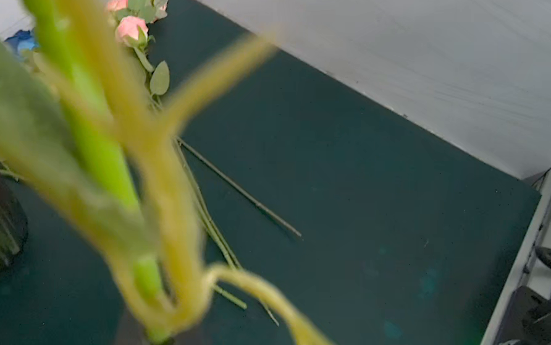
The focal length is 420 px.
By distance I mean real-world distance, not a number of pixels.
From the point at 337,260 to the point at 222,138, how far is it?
21.4 centimetres

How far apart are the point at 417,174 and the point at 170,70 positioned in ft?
1.315

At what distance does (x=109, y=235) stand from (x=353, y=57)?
751mm

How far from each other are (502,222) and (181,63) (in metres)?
0.497

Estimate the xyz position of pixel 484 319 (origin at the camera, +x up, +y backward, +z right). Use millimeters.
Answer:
(-140, -582, 212)

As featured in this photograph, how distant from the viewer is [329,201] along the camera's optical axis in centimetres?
62.3

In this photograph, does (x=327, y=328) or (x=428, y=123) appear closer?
(x=327, y=328)

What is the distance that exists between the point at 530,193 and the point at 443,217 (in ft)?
0.446

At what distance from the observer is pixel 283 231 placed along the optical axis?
582mm

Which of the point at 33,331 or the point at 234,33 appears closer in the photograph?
the point at 33,331

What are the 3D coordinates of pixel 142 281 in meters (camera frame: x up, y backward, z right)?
(-0.020, -0.084, -0.027)

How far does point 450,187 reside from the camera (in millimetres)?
678

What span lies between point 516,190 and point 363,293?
0.279 metres

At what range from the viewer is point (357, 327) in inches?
21.26

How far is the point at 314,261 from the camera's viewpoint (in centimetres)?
57.0

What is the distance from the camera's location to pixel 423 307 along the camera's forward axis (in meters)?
0.571

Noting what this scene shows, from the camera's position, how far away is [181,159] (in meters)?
0.602

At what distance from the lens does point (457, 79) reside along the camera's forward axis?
2.338 ft

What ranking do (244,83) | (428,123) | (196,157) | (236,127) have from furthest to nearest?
(428,123) > (244,83) > (236,127) > (196,157)

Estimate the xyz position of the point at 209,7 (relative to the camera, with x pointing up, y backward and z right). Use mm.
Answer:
(317, -827, -130)

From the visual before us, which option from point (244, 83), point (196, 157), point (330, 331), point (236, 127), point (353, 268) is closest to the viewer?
point (330, 331)

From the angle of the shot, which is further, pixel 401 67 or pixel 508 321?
pixel 401 67

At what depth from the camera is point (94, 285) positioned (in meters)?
0.484
